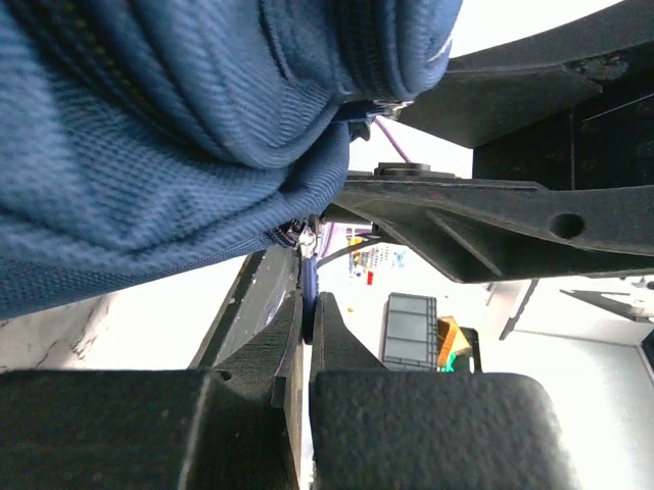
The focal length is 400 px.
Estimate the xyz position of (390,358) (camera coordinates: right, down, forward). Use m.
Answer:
(0.398, 0.717, 2.638)

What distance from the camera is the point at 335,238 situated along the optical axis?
68.9 centimetres

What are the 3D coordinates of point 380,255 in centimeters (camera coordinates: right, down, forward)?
(14.9, 1.7, 119.1)

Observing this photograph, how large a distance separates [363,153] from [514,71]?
0.62 m

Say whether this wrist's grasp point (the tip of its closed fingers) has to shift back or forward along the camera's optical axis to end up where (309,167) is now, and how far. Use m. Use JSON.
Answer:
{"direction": "back", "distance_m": 0.044}

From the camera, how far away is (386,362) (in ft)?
8.58

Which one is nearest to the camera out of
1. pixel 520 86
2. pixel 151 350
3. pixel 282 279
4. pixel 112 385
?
pixel 112 385

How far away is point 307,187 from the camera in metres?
0.10

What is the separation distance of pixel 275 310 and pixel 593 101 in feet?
0.91

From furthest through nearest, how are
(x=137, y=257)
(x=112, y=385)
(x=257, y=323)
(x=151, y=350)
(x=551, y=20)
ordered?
(x=551, y=20)
(x=257, y=323)
(x=151, y=350)
(x=137, y=257)
(x=112, y=385)

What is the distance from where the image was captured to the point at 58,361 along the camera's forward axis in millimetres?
120

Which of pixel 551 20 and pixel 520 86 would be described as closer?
pixel 520 86

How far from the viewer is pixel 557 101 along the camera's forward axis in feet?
0.50

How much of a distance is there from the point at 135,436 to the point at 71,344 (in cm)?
11.6

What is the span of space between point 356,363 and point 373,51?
6.1 cm

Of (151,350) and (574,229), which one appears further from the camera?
(151,350)

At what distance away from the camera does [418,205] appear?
0.14 meters

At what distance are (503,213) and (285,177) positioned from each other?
0.240ft

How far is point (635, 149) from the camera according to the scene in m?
0.13

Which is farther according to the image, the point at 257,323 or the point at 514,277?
the point at 257,323

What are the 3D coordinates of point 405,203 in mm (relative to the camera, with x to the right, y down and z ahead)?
(27, -17, 144)

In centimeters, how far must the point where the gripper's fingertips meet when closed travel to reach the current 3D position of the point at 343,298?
79.4

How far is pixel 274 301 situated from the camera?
0.36 metres

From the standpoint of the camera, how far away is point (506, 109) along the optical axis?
0.16m

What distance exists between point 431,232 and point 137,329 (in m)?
0.13

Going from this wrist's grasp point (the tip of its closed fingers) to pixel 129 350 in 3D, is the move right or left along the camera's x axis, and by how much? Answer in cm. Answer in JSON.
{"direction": "left", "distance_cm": 7.1}

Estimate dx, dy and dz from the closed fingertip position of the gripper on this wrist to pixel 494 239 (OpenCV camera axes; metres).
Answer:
(0.072, -0.023, 0.011)
